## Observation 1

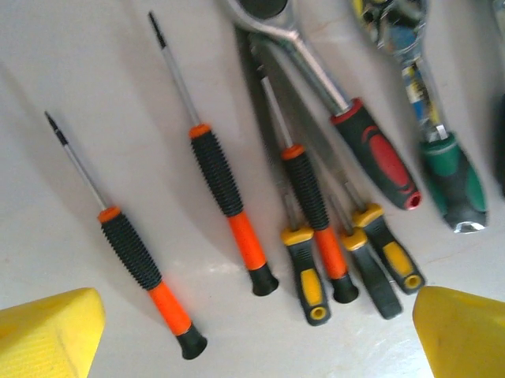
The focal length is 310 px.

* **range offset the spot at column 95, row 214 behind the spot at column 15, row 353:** 9.2 cm
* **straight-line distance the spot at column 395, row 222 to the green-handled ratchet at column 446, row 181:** 3.6 cm
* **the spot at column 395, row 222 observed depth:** 17.9 cm
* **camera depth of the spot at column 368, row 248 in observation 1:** 16.8 cm
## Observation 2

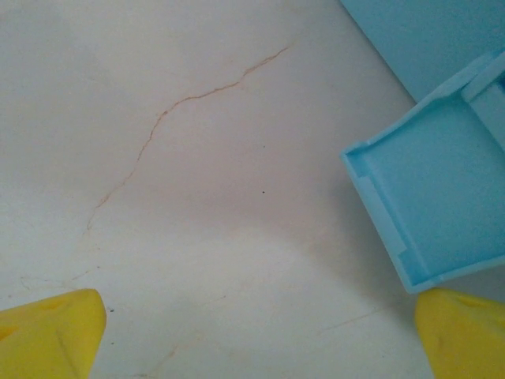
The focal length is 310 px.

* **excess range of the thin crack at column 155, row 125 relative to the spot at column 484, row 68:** 7.7 cm
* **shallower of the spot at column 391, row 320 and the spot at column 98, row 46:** the spot at column 391, row 320
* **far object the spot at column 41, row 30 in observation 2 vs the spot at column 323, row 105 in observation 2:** the spot at column 41, row 30 in observation 2
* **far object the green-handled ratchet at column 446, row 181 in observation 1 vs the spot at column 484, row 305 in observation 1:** the green-handled ratchet at column 446, row 181 in observation 1
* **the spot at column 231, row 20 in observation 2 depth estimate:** 16.2 cm
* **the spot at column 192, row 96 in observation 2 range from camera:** 15.0 cm
